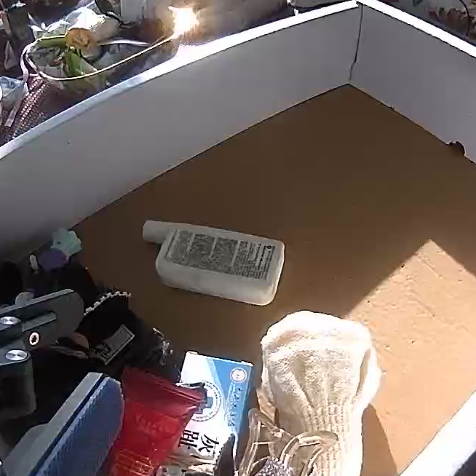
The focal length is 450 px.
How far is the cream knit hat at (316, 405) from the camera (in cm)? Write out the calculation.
Actual span ≈ 5.5 cm
Edges: (260, 394), (361, 415)
Span in the image = √((361 - 260)² + (415 - 394)²) = 103 px
Distance from the camera = focal length · actual span / span in the image = 450 · 5.5 / 103 = 24.0 cm
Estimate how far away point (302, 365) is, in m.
0.23
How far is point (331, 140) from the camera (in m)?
0.40
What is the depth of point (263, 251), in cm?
30.3
